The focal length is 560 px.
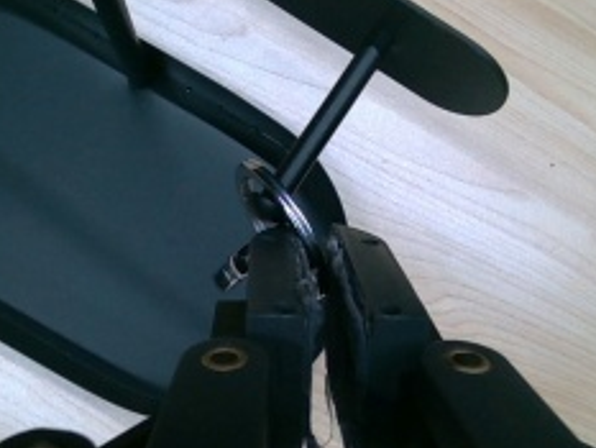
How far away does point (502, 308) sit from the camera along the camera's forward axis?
30.8 centimetres

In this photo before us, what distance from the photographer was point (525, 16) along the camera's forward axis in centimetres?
32.6

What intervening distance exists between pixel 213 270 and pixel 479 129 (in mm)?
166

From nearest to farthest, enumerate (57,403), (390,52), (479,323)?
(390,52) → (57,403) → (479,323)

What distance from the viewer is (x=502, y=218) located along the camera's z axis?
1.026ft

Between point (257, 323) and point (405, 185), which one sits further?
point (405, 185)

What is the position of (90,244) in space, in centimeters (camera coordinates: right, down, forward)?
(-10.7, 1.1, 28.0)

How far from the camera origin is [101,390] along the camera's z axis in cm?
27.2

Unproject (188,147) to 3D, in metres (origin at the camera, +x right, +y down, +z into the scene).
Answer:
(-0.058, -0.040, 0.291)

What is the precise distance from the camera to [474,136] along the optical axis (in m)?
0.32

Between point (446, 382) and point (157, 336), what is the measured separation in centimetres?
23.3

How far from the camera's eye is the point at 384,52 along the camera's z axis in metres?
0.12

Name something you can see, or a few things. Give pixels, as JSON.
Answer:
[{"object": "silvery key ring", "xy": [282, 203]}]

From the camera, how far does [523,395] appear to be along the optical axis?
0.07 metres

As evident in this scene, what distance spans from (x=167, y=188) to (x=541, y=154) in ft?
0.68

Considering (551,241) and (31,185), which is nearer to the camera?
(31,185)

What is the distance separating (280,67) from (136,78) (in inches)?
2.99

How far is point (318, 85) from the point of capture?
306 mm
